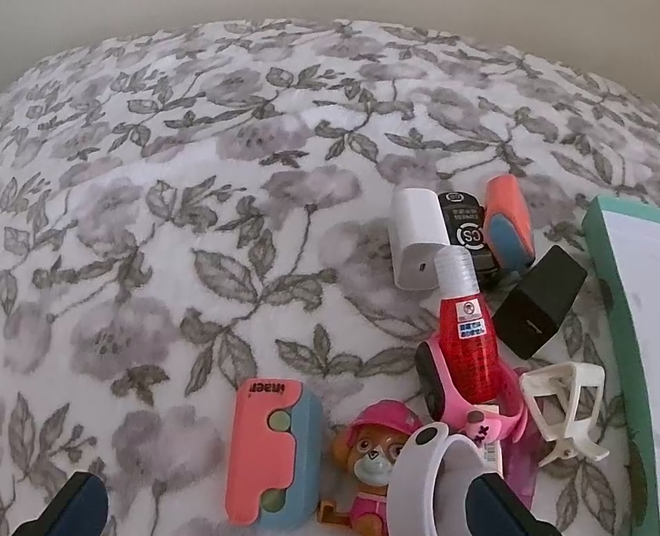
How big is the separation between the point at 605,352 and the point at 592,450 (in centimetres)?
7.3

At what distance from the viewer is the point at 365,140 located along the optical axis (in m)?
0.33

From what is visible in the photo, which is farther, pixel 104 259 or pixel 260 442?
pixel 104 259

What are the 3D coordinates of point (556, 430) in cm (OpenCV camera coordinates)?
(10.6, 6.8, 16.2)

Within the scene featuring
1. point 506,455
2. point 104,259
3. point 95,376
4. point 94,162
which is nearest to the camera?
point 506,455

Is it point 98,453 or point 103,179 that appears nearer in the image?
point 98,453

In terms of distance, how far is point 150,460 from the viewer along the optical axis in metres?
0.19

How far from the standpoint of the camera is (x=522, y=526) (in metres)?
0.07

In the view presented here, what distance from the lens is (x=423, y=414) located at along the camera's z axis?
0.20 meters

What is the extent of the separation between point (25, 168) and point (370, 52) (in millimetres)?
392

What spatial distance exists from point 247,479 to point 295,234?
15.6cm

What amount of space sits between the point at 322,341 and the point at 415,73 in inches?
12.12

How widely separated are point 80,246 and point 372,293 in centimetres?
21.8

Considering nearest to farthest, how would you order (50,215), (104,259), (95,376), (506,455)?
1. (506,455)
2. (95,376)
3. (104,259)
4. (50,215)

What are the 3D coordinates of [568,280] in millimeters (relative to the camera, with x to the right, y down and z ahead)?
(127, 1, 200)

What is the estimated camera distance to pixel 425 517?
0.406 ft

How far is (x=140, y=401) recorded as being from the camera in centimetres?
20.8

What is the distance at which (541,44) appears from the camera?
0.44m

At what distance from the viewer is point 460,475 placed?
0.16 metres

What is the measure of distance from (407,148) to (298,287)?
15.0 centimetres

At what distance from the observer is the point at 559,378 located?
6.91 inches

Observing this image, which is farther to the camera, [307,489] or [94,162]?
[94,162]

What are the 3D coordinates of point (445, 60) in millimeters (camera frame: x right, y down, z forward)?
(128, -232, 412)
